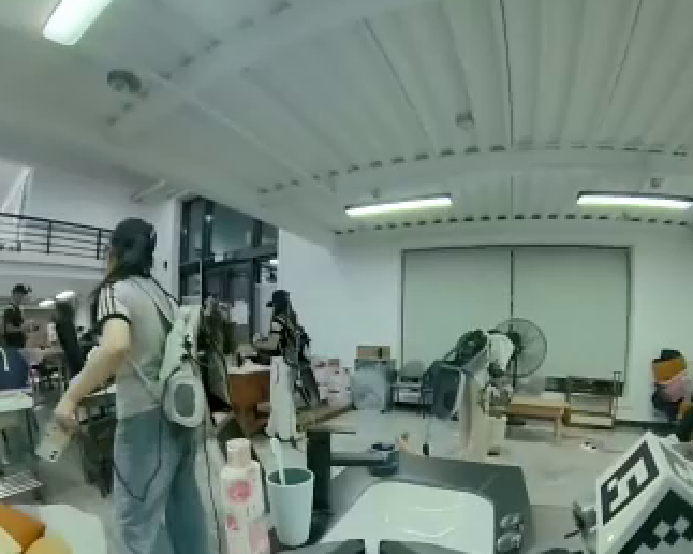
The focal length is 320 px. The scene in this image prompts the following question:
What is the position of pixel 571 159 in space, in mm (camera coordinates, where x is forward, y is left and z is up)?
(2702, -1993, 1196)

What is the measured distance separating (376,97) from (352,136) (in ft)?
1.834

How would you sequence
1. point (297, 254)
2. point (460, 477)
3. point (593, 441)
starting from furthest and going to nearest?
point (297, 254) → point (593, 441) → point (460, 477)

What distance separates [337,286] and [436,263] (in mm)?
1601

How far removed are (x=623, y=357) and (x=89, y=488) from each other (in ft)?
20.861

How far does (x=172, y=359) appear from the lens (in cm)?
105.6

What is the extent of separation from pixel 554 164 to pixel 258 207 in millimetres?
3195

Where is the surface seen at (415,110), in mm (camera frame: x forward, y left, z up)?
(2565, -508, 1325)

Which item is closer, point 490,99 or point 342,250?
point 490,99

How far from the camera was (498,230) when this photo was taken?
15.308 feet

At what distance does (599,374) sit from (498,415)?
2441 mm

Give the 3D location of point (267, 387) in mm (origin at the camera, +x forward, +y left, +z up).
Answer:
(3517, 927, -1220)

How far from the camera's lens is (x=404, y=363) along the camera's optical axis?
4887mm

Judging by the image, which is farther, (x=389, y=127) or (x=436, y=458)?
(x=389, y=127)

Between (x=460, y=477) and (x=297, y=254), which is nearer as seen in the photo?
(x=460, y=477)

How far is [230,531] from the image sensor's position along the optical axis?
0.321 metres

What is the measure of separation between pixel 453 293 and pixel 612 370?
8.746 feet

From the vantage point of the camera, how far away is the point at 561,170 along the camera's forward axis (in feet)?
9.167

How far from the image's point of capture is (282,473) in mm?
476

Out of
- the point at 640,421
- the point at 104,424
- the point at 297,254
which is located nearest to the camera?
the point at 104,424

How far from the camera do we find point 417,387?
15.321 ft

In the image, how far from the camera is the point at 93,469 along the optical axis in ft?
6.002

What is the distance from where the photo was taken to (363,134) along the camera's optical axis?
2968mm
